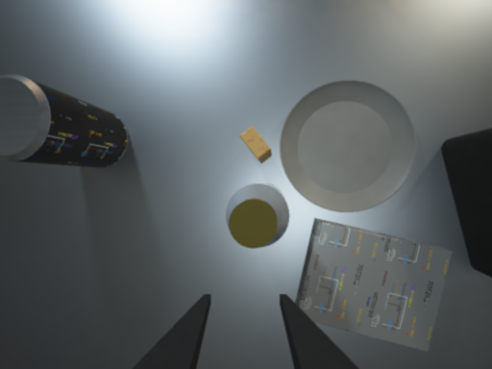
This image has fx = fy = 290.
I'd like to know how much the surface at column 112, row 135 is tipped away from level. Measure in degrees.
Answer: 90°
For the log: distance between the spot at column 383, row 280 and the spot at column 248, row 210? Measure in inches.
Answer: 7.2 inches
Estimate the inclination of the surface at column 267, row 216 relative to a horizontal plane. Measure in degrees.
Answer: 1°
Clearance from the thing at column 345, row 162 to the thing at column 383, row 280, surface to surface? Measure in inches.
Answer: 0.5 inches
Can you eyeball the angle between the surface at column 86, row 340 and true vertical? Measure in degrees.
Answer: 90°
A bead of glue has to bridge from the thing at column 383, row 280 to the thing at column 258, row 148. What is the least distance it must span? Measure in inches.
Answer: 3.2 inches
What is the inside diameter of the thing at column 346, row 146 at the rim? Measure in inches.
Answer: 5.3 inches
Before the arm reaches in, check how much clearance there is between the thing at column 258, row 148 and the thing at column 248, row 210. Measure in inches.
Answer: 0.8 inches
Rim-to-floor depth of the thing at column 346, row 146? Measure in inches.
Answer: 0.4 inches
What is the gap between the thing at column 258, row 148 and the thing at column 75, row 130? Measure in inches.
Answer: 5.4 inches
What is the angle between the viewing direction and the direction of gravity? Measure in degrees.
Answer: 6°
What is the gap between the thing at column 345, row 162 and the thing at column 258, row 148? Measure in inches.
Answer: 0.3 inches
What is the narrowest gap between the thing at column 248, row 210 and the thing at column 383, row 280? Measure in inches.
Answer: 1.3 inches
